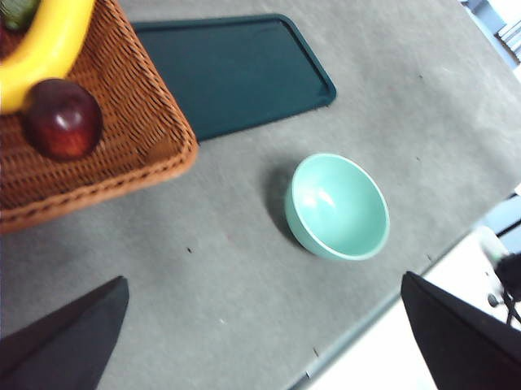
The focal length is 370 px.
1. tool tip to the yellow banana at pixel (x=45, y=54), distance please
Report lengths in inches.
12.1 in.
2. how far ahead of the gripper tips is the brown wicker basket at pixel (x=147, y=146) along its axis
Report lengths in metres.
0.247 m.
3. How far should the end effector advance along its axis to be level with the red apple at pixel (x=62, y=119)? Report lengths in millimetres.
183 mm.
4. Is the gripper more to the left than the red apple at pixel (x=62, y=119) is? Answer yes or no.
No.
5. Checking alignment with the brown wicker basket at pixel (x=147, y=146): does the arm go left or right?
Left.
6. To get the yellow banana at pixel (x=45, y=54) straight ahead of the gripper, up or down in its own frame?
Up.
